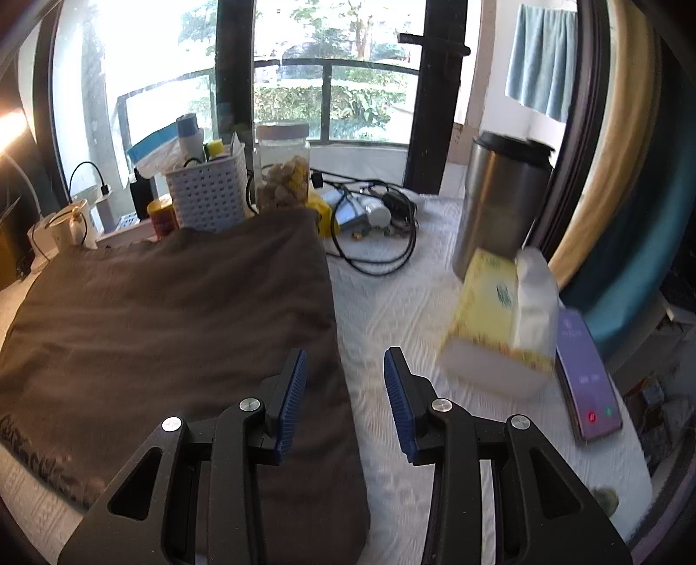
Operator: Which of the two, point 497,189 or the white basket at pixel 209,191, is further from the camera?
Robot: white basket at pixel 209,191
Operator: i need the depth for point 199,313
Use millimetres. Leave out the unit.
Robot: 222
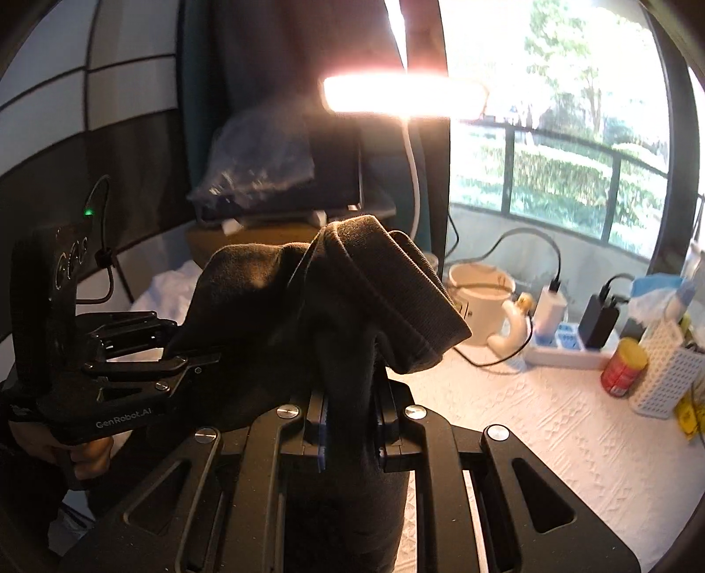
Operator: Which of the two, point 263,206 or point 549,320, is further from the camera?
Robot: point 263,206
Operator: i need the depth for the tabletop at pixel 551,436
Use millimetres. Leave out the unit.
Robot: 185
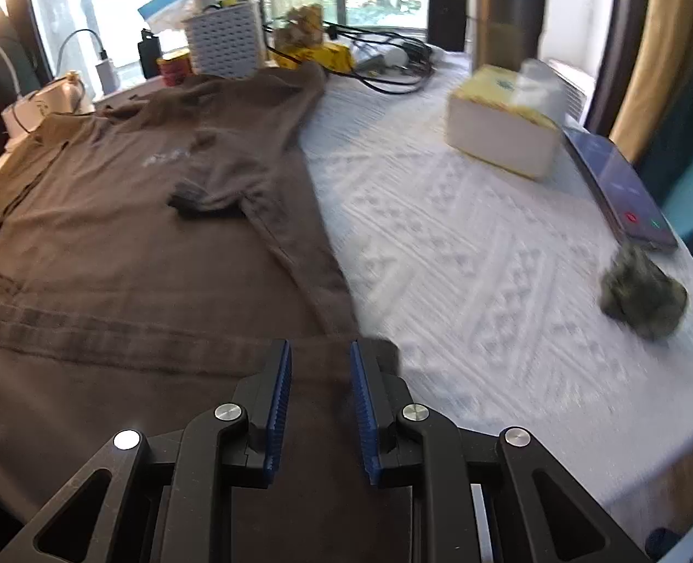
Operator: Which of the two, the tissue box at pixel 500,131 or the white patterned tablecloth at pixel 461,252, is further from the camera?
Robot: tissue box
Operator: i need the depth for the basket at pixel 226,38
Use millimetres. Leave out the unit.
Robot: 325
